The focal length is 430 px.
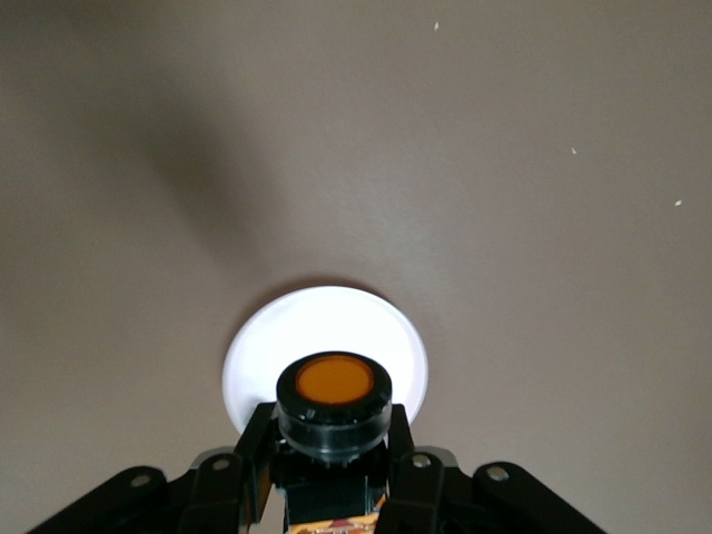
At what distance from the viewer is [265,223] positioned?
0.37 m

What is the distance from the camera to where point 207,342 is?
1.262 ft

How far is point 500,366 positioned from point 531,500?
1.168 feet

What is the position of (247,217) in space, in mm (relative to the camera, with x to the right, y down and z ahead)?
(-94, -43, 364)

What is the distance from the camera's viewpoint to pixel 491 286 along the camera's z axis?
412mm

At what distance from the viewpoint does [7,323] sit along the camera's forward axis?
1.166 ft

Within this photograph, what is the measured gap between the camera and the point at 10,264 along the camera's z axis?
1.132 feet

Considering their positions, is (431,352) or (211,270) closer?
(211,270)

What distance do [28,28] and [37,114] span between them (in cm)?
5.8

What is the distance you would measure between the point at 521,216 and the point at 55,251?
15.88 inches

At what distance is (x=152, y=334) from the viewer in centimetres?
37.6

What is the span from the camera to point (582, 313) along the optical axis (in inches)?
17.07

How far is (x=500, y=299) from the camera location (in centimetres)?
41.7

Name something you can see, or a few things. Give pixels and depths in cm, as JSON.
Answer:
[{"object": "orange switch", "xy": [334, 384], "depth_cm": 13.0}]

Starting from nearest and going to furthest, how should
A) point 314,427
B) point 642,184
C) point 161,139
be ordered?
1. point 314,427
2. point 161,139
3. point 642,184

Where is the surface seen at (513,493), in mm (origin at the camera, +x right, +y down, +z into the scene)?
(36, 52, 100)

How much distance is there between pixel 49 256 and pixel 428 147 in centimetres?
32.8

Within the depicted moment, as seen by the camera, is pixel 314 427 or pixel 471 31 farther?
pixel 471 31
